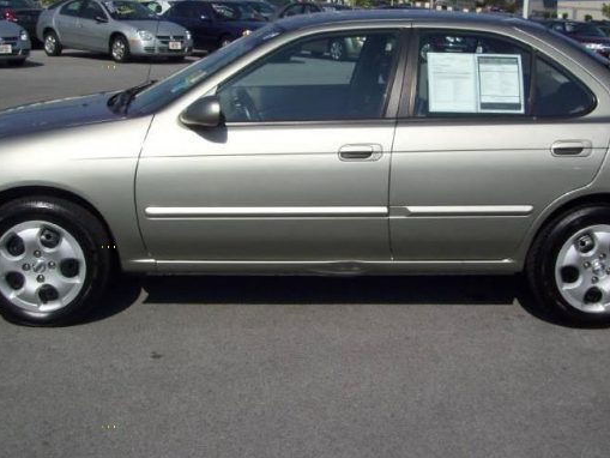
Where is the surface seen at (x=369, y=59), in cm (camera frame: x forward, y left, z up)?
(495, -36, 94)

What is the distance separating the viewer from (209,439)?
3.71 m

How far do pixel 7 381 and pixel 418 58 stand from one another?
263cm

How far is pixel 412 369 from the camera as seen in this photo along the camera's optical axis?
4.37 meters

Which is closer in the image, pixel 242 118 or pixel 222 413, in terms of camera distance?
pixel 222 413

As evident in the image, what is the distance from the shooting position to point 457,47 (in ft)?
16.0

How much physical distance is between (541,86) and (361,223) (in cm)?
124

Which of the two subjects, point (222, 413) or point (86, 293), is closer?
point (222, 413)

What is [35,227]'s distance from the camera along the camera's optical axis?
15.6 feet

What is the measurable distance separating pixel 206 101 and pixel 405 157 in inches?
41.9

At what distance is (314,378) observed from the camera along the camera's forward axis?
14.1ft

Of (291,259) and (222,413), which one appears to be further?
(291,259)

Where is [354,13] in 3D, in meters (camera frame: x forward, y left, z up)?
(5.13, -0.28, 1.24)

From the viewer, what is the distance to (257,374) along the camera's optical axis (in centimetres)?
432

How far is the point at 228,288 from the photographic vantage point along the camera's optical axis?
18.2ft

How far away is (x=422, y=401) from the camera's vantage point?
13.3 feet

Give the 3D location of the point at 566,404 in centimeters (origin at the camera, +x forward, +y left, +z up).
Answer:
(402, -117, -78)

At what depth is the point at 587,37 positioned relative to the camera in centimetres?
2648

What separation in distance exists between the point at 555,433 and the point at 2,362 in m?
2.60

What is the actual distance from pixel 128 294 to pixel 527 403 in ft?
8.21

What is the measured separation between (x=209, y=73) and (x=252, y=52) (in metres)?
0.26
